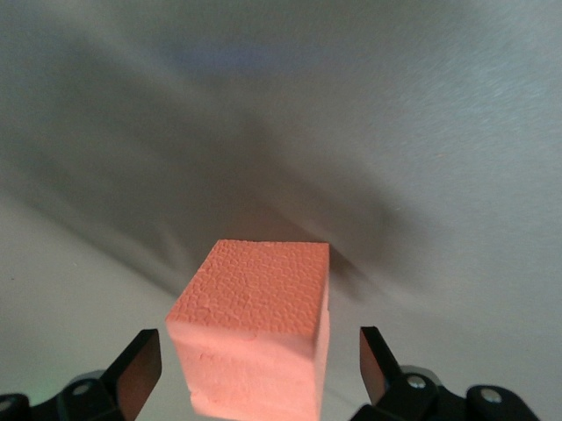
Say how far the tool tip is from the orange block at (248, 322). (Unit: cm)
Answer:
4.3 centimeters
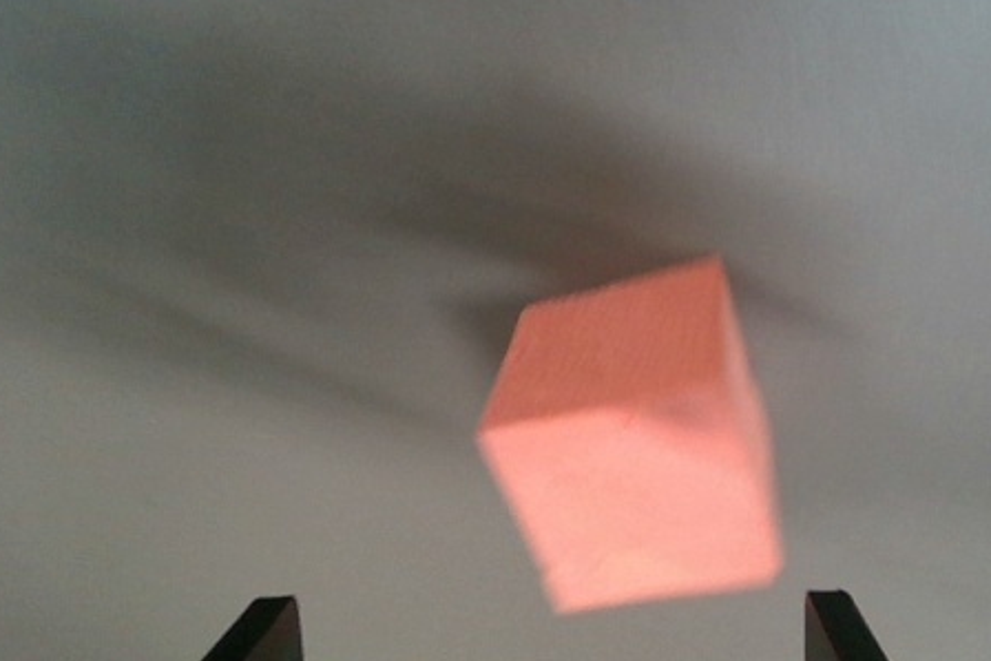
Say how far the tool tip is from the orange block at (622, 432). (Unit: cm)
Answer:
4.6 centimeters
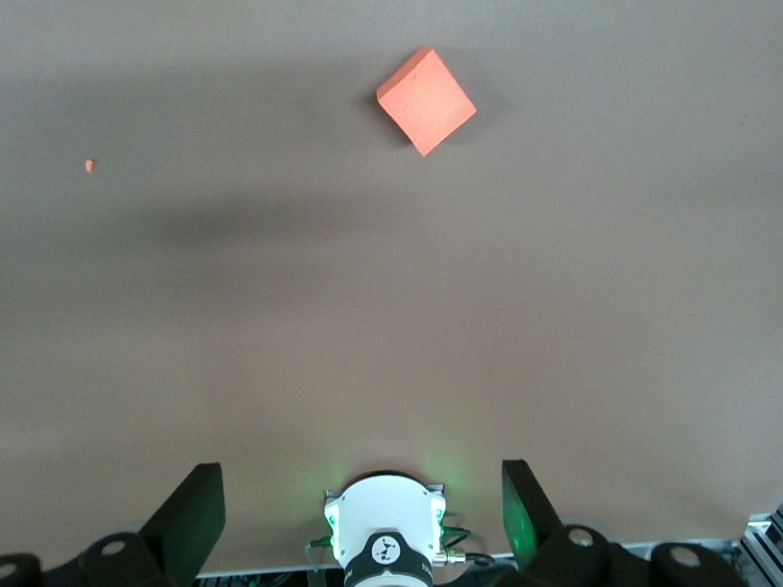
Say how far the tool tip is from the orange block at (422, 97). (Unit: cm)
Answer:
31.9 centimeters
